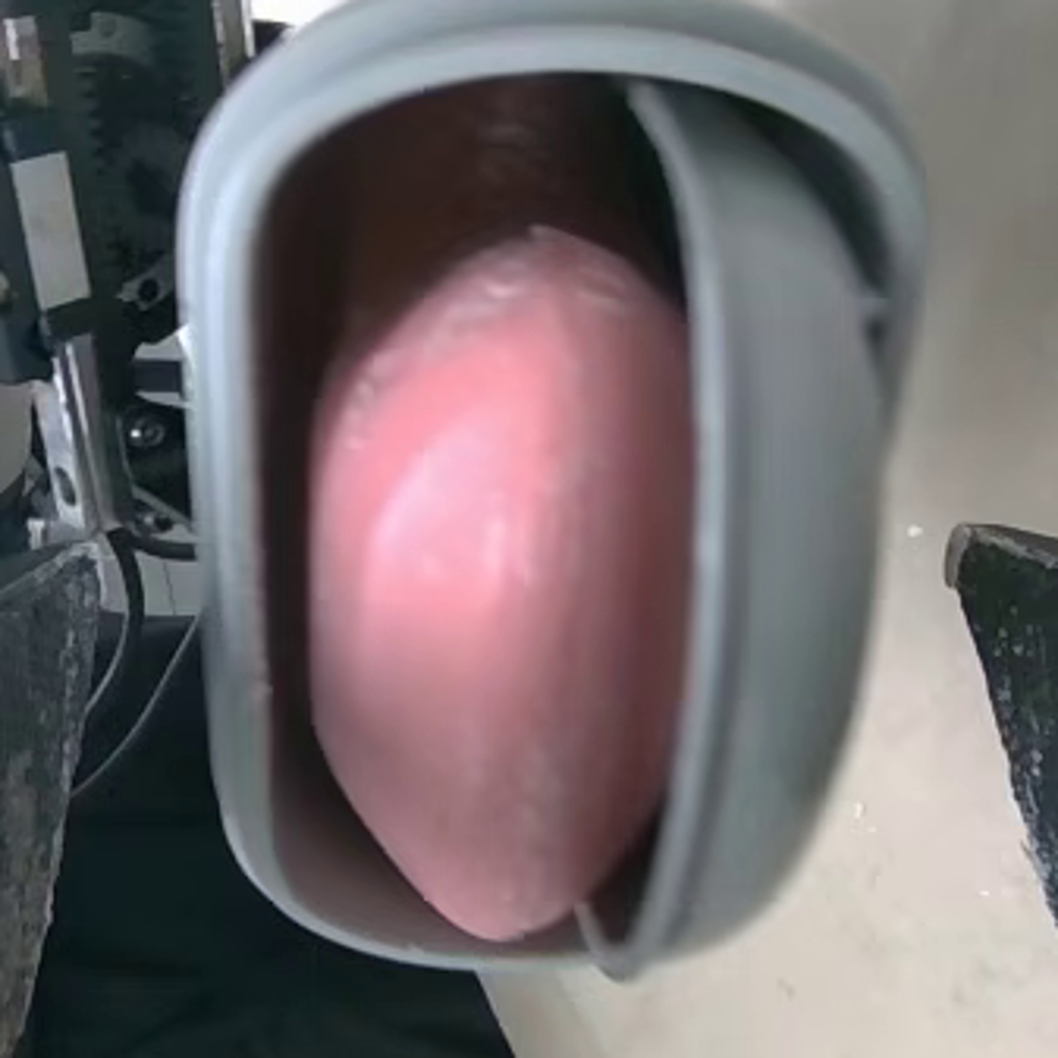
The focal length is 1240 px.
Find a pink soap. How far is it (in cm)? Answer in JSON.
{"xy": [503, 579], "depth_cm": 6.2}
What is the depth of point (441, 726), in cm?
6.7
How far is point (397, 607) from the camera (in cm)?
6.8
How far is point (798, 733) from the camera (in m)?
0.068
